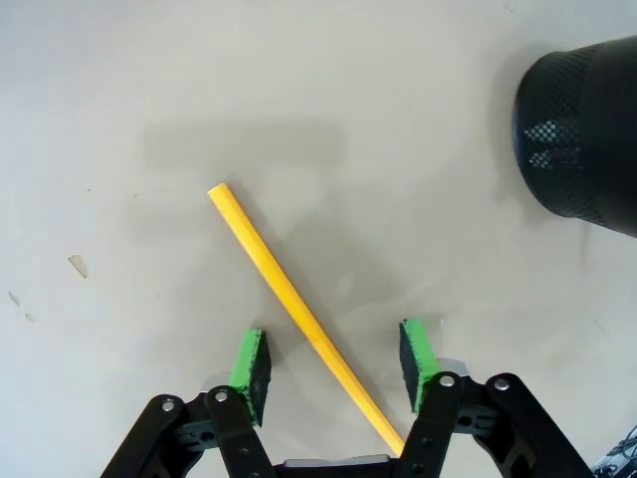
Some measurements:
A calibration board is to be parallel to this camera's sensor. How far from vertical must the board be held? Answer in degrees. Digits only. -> 75
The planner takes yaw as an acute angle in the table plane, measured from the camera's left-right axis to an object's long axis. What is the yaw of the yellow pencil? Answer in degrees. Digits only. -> 59
